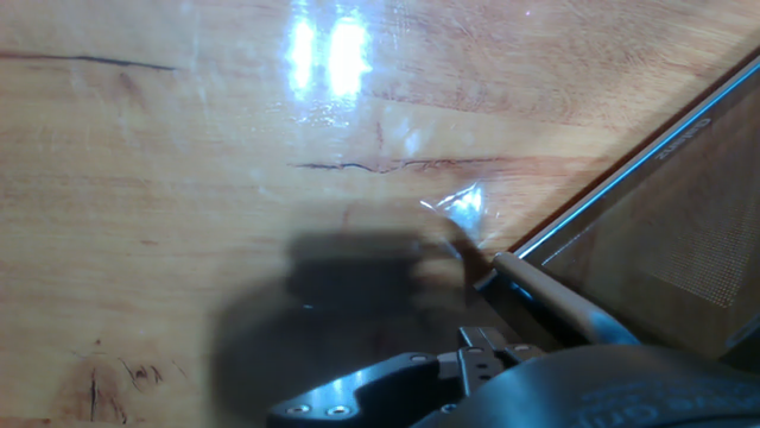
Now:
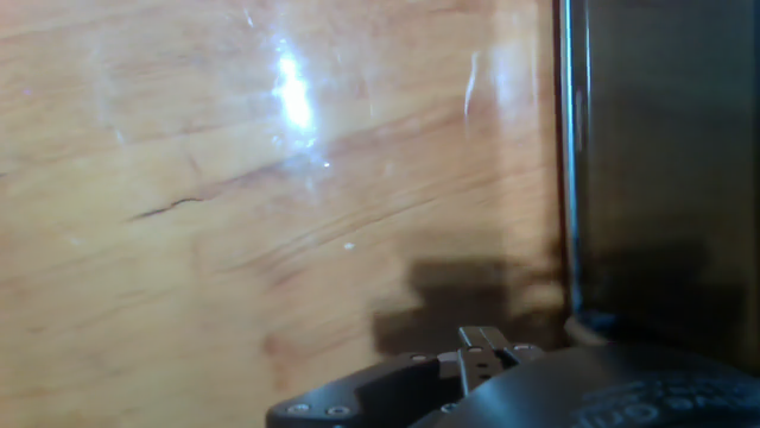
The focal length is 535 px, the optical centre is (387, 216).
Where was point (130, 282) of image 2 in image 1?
[268, 228]
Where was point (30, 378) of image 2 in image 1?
[124, 292]
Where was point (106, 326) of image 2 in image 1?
[227, 264]
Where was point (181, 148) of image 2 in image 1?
[373, 110]
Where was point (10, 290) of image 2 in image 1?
[139, 193]
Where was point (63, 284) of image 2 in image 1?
[199, 206]
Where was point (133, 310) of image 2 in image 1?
[260, 258]
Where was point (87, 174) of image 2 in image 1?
[268, 101]
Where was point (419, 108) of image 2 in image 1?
[617, 156]
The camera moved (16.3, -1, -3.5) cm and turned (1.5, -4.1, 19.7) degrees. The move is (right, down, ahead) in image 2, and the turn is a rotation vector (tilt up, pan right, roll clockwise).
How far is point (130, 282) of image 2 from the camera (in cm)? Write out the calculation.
Match in image 1: (268, 228)
Lens distortion: small
With the camera's turn undone = (268, 228) rotated by (-1.5, 4.1, -19.7) degrees = (320, 274)
Shift in x = 320 - 130 = 190 px
Pixels from centre = 320 - 387 = -67 px
Depth = (focal length * move right - pixels from centre * move ahead) / shift = (535 * 16.3 - (-67) * (-3.5)) / 190 = (8720.5 - 234.5) / 190 = 8486 / 190 = 44.7 cm
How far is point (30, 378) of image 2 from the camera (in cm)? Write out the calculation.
Match in image 1: (124, 292)
Lens distortion: small
With the camera's turn undone = (124, 292) rotated by (-1.5, 4.1, -19.7) degrees = (210, 380)
Shift in x = 210 - 30 = 180 px
Pixels from centre = 210 - 387 = -177 px
Depth = (focal length * move right - pixels from centre * move ahead) / shift = (535 * 16.3 - (-177) * (-3.5)) / 180 = (8720.5 - 619.5) / 180 = 8101 / 180 = 45.0 cm
